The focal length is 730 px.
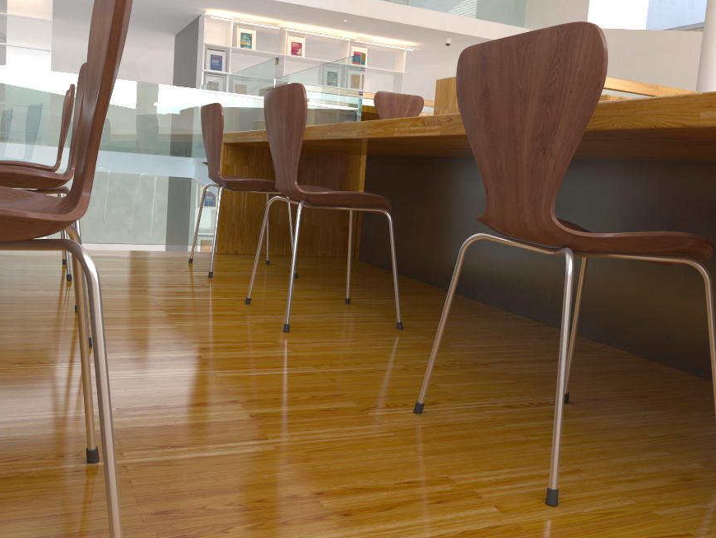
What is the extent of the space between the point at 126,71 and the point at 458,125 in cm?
1232

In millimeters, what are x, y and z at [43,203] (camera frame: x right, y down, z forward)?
(-407, -85, 951)

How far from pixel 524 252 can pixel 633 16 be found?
23.1 feet

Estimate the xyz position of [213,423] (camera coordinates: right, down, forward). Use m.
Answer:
(-0.25, 0.27, 1.29)

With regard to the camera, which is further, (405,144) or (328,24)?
(328,24)

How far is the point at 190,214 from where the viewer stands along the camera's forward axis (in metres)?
3.68

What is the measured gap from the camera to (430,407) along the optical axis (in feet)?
4.83

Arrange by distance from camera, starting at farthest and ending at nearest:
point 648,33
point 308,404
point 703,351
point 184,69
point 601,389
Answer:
point 184,69 → point 648,33 → point 703,351 → point 601,389 → point 308,404

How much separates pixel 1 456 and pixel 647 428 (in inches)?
45.5

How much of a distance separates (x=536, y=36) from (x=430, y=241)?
210cm

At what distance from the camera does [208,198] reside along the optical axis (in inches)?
146

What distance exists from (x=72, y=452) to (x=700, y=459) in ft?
3.47

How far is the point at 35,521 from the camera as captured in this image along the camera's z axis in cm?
91

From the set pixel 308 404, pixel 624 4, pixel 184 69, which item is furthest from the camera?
pixel 184 69

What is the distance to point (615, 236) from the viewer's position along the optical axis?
1.07 meters

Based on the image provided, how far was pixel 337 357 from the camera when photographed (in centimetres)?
182

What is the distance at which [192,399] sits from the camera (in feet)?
4.65

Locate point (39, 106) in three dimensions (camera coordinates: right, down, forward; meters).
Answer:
(-1.42, -0.72, 3.28)

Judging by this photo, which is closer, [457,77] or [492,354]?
[457,77]

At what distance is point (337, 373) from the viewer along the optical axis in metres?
1.67

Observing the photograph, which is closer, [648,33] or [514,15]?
[648,33]

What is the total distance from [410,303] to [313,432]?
1.42m

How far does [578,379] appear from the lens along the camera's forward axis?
1.77 meters
